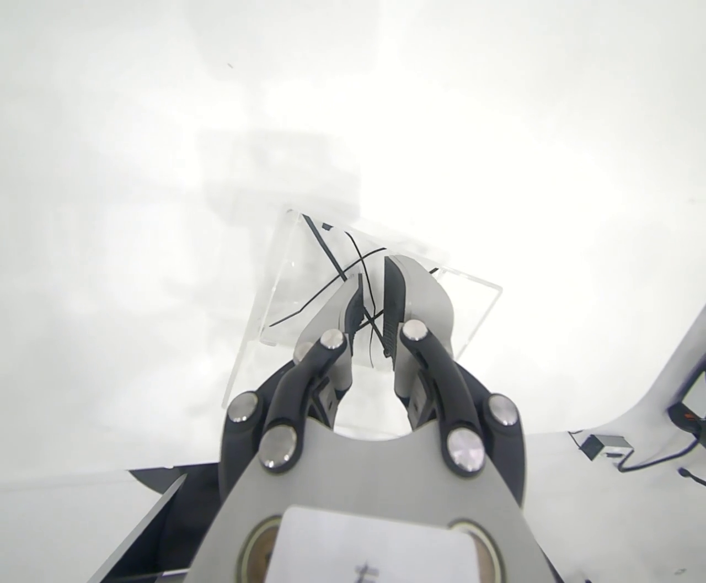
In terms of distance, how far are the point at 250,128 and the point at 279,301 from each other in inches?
3.32

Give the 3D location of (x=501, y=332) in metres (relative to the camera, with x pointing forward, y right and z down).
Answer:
(0.170, 0.088, 0.041)

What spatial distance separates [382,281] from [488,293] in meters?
0.071

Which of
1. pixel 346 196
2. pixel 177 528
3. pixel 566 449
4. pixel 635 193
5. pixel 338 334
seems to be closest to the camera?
pixel 338 334

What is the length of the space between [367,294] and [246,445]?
0.292 feet

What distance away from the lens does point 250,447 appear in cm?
6.3

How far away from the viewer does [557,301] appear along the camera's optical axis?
0.167 m

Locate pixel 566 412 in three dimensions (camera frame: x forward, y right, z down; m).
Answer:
(0.215, 0.168, 0.122)

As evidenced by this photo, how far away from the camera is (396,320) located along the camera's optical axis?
0.344ft

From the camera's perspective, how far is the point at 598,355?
193mm

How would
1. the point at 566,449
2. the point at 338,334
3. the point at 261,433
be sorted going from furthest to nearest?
the point at 566,449, the point at 338,334, the point at 261,433

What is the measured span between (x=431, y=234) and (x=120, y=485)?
5.413ft

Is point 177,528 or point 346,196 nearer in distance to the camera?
point 346,196

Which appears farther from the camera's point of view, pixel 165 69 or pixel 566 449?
pixel 566 449

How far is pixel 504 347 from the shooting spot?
0.176 metres

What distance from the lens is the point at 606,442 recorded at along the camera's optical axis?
4.779 ft

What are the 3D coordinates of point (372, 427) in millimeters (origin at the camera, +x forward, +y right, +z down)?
(185, -2, 117)

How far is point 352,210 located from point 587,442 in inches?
85.79

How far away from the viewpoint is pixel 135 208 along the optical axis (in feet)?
0.363

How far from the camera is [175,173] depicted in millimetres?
108

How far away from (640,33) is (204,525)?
79.4cm

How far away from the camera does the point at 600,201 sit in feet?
0.470

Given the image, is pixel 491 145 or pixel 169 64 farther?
pixel 491 145
